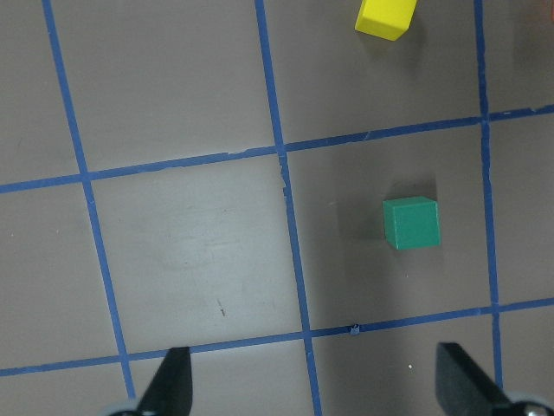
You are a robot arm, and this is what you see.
Determine the left-right offset of the green cube at (x=412, y=227) from the fingertips. [inches]
5.2 to the right
Estimate the camera's range to the green cube at (x=412, y=227). [inches]
17.3
